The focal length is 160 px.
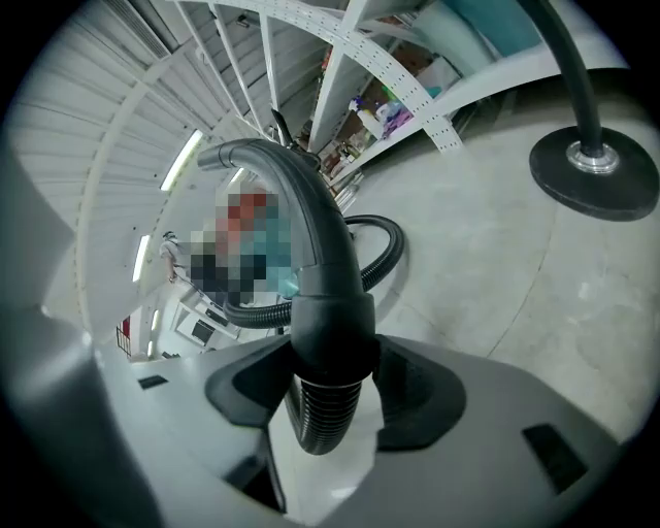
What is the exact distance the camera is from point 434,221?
0.347 m

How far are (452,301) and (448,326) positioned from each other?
4.2 cm

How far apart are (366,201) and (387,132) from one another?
0.393 meters

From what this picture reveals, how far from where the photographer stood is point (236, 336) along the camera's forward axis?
1521 mm

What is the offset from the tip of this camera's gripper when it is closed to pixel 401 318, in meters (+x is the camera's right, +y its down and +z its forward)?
(0.143, 0.058, 0.167)

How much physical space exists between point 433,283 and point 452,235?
117 mm

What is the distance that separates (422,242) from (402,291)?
133mm

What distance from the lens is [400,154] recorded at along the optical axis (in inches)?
36.03

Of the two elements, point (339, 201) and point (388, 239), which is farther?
point (339, 201)

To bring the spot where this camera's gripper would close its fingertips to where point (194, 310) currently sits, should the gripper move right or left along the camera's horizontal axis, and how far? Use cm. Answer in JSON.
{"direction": "left", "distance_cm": 146.4}

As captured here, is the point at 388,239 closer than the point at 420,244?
No

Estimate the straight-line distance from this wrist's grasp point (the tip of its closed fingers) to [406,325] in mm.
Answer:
217

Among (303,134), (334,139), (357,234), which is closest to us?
(357,234)

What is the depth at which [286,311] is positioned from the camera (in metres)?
0.221

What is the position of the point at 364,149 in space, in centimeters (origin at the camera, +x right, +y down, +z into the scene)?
(28.3, -92.8, 112.9)

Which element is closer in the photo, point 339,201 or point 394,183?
point 394,183

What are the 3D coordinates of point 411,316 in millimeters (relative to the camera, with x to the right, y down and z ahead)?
(149, 103, 258)

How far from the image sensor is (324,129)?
113.4cm

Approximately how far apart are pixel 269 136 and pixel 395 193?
2.311 meters

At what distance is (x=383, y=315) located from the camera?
315 mm

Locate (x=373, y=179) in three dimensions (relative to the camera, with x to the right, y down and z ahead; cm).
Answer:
(31.7, -58.9, 105.4)

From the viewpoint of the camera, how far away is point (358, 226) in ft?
2.419

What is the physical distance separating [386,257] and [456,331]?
18.0 centimetres

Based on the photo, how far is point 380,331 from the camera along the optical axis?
29.2cm

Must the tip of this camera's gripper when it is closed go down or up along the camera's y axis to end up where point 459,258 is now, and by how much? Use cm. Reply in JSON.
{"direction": "up", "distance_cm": 5.6}

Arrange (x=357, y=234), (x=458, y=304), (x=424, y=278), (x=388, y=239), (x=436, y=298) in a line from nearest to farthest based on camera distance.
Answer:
(x=458, y=304)
(x=436, y=298)
(x=424, y=278)
(x=388, y=239)
(x=357, y=234)

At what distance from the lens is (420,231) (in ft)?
1.225
